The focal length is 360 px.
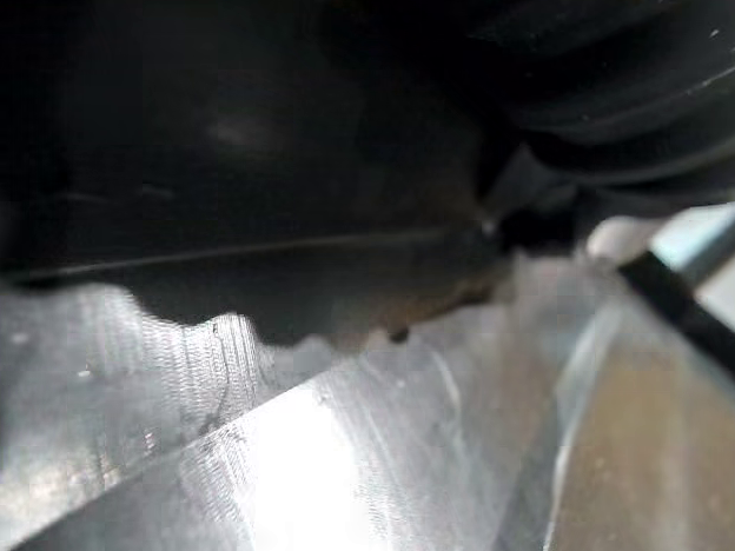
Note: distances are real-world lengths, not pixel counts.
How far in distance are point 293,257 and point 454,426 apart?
0.06 meters

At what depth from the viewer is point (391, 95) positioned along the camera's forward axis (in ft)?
0.23

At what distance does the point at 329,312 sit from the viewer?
8.0cm

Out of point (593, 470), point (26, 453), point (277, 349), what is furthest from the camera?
point (593, 470)

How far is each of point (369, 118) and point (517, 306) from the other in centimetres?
7.5

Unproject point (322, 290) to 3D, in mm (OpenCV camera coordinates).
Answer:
(-10, 3, 81)

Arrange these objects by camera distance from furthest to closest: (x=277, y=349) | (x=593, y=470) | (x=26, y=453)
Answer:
1. (x=593, y=470)
2. (x=277, y=349)
3. (x=26, y=453)

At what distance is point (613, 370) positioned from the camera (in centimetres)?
11.9

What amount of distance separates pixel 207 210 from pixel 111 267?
1.9cm

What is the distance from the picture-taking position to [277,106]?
0.06 m

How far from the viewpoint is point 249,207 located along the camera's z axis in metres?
0.07

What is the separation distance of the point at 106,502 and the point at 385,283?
0.07 meters

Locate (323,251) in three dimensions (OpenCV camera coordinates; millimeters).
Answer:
(-10, -6, 83)

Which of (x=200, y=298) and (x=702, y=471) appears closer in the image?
(x=200, y=298)

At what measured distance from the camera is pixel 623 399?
0.379 ft

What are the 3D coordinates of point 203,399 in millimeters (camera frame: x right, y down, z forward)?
(-29, 22, 64)

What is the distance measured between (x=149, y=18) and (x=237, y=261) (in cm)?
4.0

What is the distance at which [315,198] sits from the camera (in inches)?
2.99

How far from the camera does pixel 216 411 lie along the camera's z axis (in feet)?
0.21

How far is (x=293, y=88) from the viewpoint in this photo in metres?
0.06

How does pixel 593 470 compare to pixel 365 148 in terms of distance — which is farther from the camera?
pixel 593 470

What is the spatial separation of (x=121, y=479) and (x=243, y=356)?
26 mm

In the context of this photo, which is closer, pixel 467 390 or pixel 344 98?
pixel 344 98
